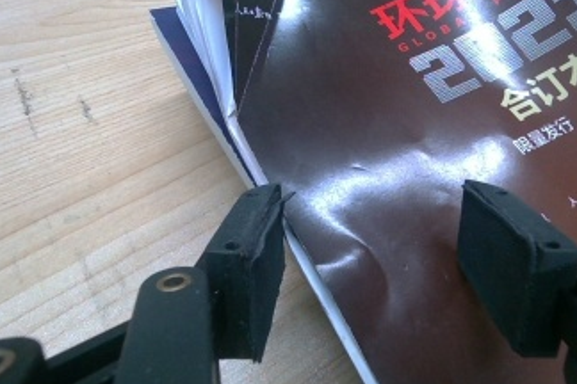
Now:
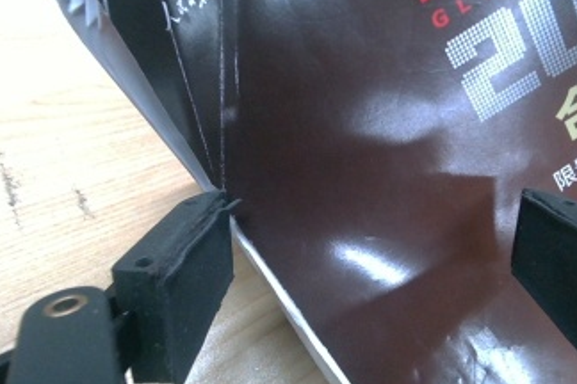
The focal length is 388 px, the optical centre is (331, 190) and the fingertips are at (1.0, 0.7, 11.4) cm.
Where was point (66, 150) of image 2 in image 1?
[72, 65]
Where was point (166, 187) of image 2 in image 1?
[161, 96]
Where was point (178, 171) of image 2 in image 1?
[173, 81]
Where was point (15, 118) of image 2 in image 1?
[26, 38]
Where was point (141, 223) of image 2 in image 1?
[138, 128]
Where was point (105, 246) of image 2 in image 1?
[107, 148]
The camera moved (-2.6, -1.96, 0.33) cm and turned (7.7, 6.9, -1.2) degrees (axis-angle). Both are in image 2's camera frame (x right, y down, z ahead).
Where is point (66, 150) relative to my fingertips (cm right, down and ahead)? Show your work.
Same point in image 1: (72, 65)
Lens distortion: small
With the camera's turn undone = (72, 65) rotated by (-7.7, -6.9, 1.2) degrees = (12, 106)
Shift in x = 12 - 66 = -54 px
Pixels from centre = 12 - 331 = -319 px
Depth = (focal length * move right - pixels from centre * move ahead) / shift = (388 * (-2.6) - (-319) * 0.33) / (-54) = (-1008.8 - (-105.27)) / (-54) = -903.53 / (-54) = 16.7 cm
Right of the camera = (x - centre x) * depth / focal length = (66 - 331) * 16.7 / 388 = -11.4 cm
Down from the camera = (y - centre y) * depth / focal length = (150 - 190) * 16.7 / 388 = -1.7 cm
From the fingertips = (right, down, depth) - fingertips = (-11.4, -1.7, 16.7) - (1.0, 0.7, 11.4) = (-12.4, -2.4, 5.3) cm
Would the fingertips close on that exact spot? no
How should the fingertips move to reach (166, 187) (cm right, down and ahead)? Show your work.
Same point in image 1: (161, 96)
Lens distortion: small
With the camera's turn undone = (161, 96) rotated by (-7.7, -6.9, 1.2) degrees = (109, 142)
Shift in x = 109 - 166 = -57 px
Pixels from centre = 109 - 331 = -222 px
Depth = (focal length * move right - pixels from centre * move ahead) / shift = (388 * (-2.6) - (-222) * 0.33) / (-57) = (-1008.8 - (-73.26)) / (-57) = -935.54 / (-57) = 16.4 cm
Right of the camera = (x - centre x) * depth / focal length = (166 - 331) * 16.4 / 388 = -7.0 cm
Down from the camera = (y - centre y) * depth / focal length = (187 - 190) * 16.4 / 388 = -0.1 cm
From the fingertips = (right, down, depth) - fingertips = (-7.0, -0.1, 16.4) - (1.0, 0.7, 11.4) = (-8.0, -0.8, 5.0) cm
Would the fingertips close on that exact spot? no
